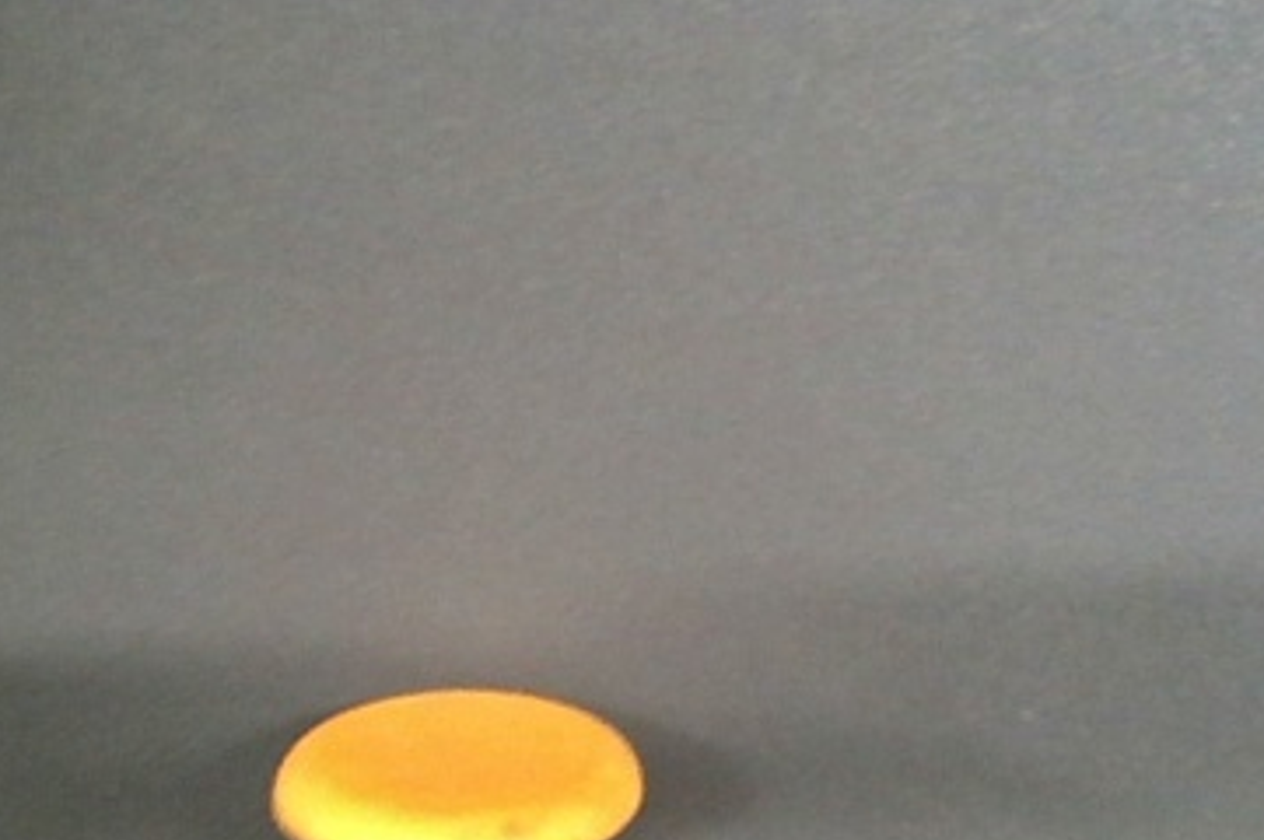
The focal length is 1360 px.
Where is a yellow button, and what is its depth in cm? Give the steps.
Position in the image: (432, 789)
Edges: (274, 789), (642, 789)
Apparent size = 642 - 274 = 368 px
Actual size ≈ 3.9 cm
Depth = focal length · actual size / apparent size = 1360 · 3.9 / 368 = 14.4 cm
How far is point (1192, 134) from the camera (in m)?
0.151
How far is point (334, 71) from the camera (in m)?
0.152
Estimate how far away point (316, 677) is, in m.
0.165
